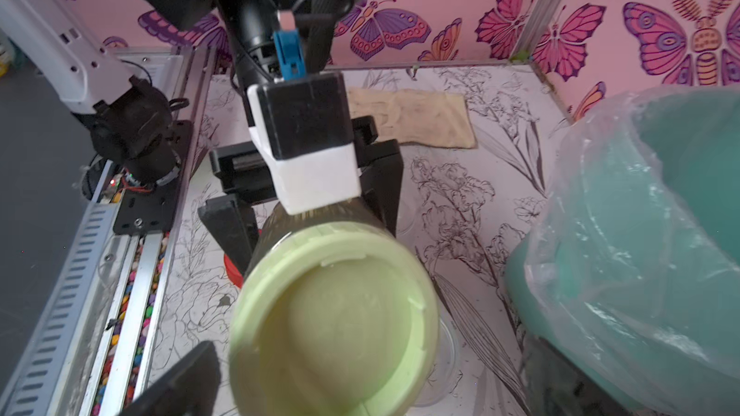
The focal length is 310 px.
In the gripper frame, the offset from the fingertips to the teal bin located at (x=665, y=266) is 185mm right, 44mm down and 92mm forward.
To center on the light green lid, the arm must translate left.
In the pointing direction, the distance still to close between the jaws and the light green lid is 17mm.
